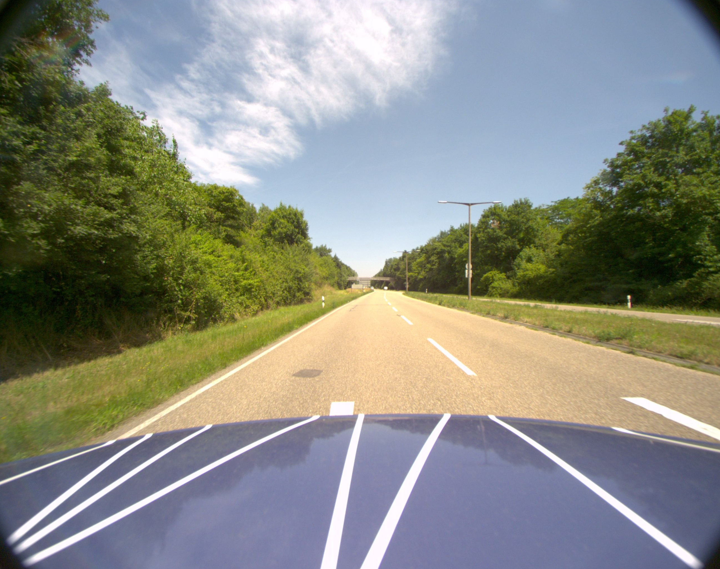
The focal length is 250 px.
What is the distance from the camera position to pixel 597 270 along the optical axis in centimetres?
2395

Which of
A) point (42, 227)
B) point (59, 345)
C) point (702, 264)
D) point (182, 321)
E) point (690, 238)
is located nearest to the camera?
point (42, 227)

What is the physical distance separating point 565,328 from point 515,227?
3970 centimetres

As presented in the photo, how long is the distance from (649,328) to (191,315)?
1592cm

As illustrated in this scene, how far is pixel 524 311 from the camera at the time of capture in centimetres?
1382

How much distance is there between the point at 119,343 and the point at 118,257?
2.57 metres

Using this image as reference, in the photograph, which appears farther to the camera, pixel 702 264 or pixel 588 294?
pixel 588 294

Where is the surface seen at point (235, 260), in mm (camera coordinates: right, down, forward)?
(-7638, -1461, 15647)

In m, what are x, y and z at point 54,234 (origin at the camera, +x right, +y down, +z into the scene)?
(-5.78, -0.95, 4.87)

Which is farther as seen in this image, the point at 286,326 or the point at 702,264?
the point at 702,264

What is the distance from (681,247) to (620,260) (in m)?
3.92

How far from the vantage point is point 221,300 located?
11.3 metres

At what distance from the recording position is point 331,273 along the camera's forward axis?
174 feet

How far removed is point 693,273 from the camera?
19034 millimetres

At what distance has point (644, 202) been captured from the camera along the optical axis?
22612 millimetres

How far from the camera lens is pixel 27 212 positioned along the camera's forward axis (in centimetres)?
452

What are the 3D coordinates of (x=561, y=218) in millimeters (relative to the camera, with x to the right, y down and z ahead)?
(46190, -14974, 58208)

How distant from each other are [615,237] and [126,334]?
103 ft

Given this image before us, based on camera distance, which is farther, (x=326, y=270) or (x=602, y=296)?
(x=326, y=270)

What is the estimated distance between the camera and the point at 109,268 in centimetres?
670

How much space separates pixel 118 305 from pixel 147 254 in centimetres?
243

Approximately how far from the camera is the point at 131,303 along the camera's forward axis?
877cm

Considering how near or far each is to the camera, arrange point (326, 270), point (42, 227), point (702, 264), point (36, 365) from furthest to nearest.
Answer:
point (326, 270)
point (702, 264)
point (36, 365)
point (42, 227)
